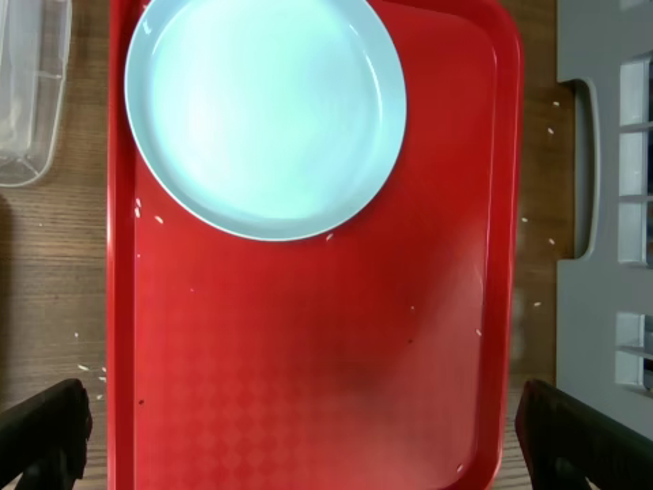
Is the gap between the camera and the spot at (x=418, y=294) smaller than 20 inches? Format: JSON
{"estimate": true}

How much farther into the scene does the spot at (x=177, y=115) lie than the spot at (x=524, y=428) (inches)? A rough figure will do. Format: JSON
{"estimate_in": 7}

Need depth of the spot at (x=101, y=134) from the camera. Answer in inches. A rough figure will do. Format: JSON
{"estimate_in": 11}

what depth is the spot at (x=256, y=233) at
Answer in inches. A rough figure will do. Format: JSON
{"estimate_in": 11}

Checking: how far is the spot at (x=418, y=294) from the spot at (x=242, y=342) (inches)? A rough figure will do. Format: JSON
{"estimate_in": 5}

What depth does the camera see the spot at (x=158, y=82) at (inches)? A rough figure will do. Format: JSON
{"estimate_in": 11}

what depth is the spot at (x=242, y=342) at
Answer in inches. A rough figure will do. Format: JSON
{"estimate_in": 12}

